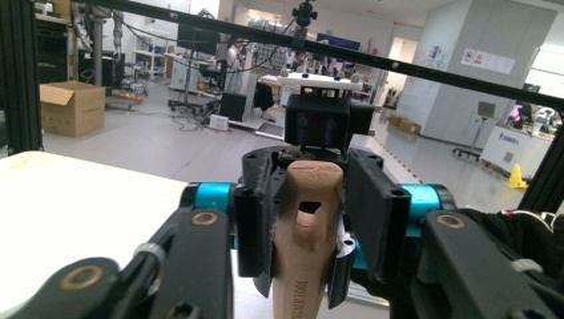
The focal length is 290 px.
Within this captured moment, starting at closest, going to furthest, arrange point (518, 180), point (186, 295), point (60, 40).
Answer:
point (186, 295) → point (60, 40) → point (518, 180)

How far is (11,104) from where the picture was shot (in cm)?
109.5

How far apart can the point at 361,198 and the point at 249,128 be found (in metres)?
3.565

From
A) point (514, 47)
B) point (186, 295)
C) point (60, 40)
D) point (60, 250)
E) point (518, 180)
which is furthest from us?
point (514, 47)

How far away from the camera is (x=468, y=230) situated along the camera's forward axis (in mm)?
65

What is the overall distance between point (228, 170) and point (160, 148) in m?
0.654

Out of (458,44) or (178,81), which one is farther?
(458,44)

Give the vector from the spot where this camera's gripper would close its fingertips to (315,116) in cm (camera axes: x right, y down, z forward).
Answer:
(1.1, -3.4, 6.7)

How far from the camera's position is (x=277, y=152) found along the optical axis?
0.624 ft

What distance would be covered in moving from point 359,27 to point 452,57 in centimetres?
156.0

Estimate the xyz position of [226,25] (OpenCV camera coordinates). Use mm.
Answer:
(-192, -465, 1001)

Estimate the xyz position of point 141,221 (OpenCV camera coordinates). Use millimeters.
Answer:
(-220, 97, 450)

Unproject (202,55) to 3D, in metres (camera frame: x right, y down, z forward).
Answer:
(-1.021, -1.344, 3.710)

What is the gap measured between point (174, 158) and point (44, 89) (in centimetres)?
104.9

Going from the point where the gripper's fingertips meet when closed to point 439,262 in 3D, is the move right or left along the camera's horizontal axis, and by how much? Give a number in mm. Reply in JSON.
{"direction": "right", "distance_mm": 24}

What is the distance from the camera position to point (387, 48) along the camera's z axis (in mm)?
4988

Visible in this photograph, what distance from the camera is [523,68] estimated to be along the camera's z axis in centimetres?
438.2

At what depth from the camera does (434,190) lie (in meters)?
0.082

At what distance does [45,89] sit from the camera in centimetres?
211.2

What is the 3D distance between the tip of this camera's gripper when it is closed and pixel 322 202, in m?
0.012

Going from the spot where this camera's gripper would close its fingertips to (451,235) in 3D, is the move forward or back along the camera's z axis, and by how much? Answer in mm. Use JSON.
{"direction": "back", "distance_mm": 51}

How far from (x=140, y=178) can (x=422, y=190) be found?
592mm

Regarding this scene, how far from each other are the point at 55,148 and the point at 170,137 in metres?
0.909

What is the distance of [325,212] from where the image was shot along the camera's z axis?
4.53 inches

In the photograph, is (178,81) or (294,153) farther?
(178,81)

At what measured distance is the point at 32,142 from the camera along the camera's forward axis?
117.0 centimetres
